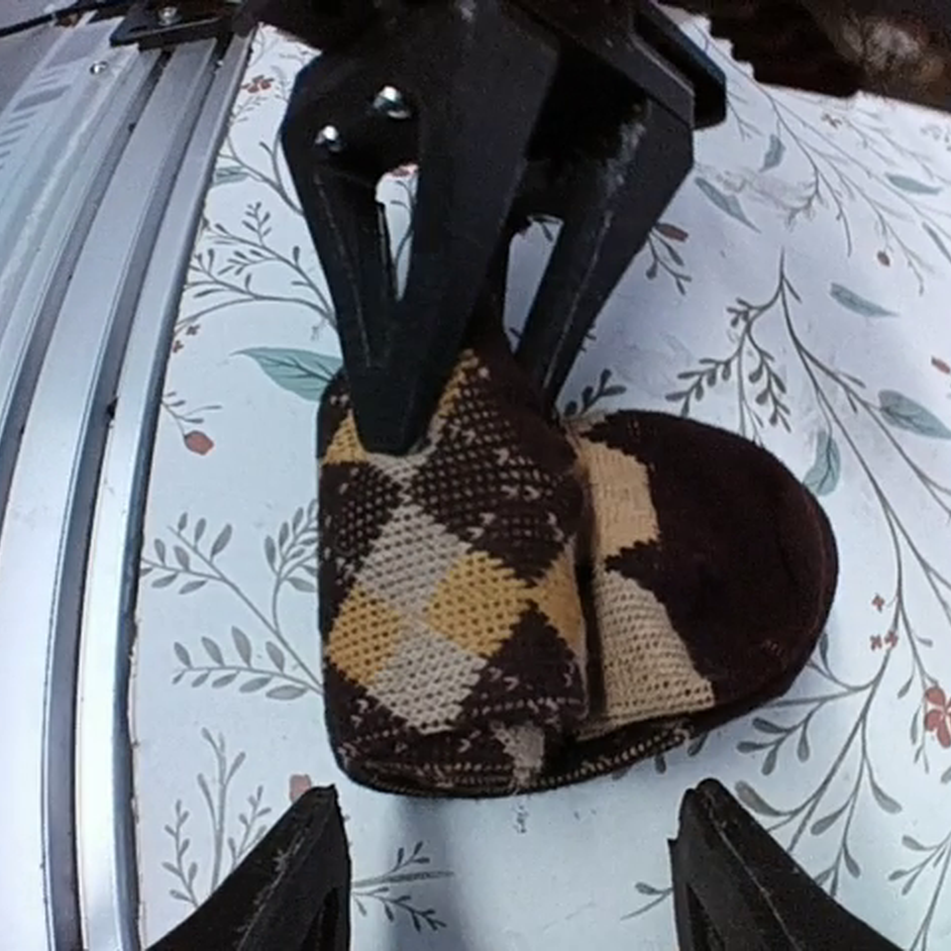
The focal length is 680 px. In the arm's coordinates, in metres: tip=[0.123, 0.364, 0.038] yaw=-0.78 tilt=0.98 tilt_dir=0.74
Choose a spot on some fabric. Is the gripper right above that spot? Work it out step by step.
Fabric: pixel (551, 599)
Spot straight below the gripper: (503, 820)
Gap right in the image ≈ 0.006 m
Gap up in the image ≈ 0.031 m
Image right, in the arm's axes = (cos(yaw), sin(yaw)) = (cos(-0.78), sin(-0.78)) = (0.711, -0.703)
Image up, in the arm's axes = (-sin(yaw), cos(yaw)) = (0.703, 0.711)
Move = gap right * image right + gap up * image up = 0.006 * (0.711, -0.703) + 0.031 * (0.703, 0.711) = (0.026, 0.018) m
Target = tip + move = (0.123, 0.364) + (0.026, 0.018) = (0.149, 0.382) m
Length of the move = sqrt(0.026^2 + 0.018^2) = 0.032 m
Lined up (within 0.02 m)? 0.032 >= 0.02, so no
